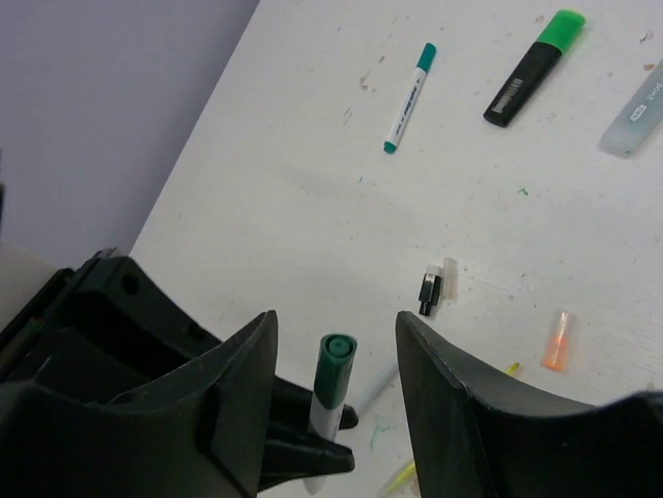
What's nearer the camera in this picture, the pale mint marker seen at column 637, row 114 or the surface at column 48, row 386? the surface at column 48, row 386
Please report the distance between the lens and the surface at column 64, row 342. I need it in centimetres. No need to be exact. 12 centimetres
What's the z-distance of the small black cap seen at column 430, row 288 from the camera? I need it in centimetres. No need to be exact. 33 centimetres
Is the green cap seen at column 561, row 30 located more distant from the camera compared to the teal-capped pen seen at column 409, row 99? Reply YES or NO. NO
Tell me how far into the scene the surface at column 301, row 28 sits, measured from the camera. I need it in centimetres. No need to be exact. 57 centimetres
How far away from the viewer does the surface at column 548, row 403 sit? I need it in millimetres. 70 millimetres
